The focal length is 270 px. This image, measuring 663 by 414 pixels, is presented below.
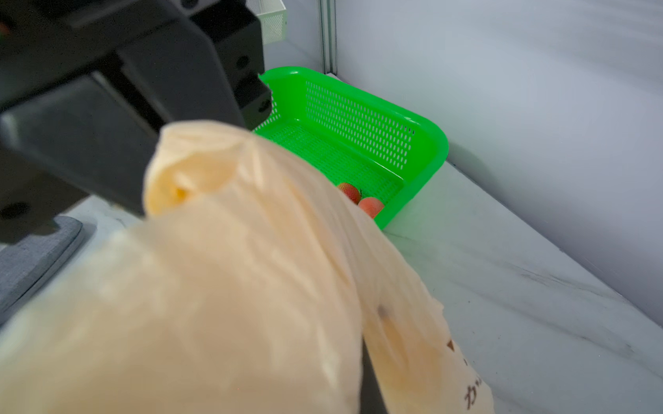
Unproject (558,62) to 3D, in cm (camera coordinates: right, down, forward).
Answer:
(26.0, -15.5, 28.5)

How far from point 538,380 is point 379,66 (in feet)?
1.779

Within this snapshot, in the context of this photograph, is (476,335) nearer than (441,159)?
Yes

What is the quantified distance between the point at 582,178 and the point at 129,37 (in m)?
0.435

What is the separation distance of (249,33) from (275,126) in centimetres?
45.6

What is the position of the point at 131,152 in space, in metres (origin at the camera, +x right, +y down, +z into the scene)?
(-0.047, -0.012, 0.064)

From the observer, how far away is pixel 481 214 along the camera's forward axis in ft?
1.280

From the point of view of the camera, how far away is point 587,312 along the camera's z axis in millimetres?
301

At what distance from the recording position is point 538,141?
1.110 feet

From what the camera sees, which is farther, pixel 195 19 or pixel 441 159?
pixel 441 159

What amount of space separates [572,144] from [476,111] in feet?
0.436

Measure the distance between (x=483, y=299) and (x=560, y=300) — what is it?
0.089 metres

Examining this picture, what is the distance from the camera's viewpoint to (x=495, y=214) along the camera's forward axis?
0.389 metres

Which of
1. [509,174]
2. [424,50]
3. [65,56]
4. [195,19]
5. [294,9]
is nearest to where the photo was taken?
[65,56]

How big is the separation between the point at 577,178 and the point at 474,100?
0.168 metres

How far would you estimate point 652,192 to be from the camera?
0.863 feet

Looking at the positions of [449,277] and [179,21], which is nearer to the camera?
[179,21]

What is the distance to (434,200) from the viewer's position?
0.412 m

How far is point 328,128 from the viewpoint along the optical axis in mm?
510

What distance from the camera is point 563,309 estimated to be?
1.001 ft

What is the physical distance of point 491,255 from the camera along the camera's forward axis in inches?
13.78

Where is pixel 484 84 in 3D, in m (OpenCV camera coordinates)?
(0.225, -0.169, 0.372)

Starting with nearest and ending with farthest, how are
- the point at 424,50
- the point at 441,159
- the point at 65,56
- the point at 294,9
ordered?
the point at 65,56
the point at 441,159
the point at 424,50
the point at 294,9
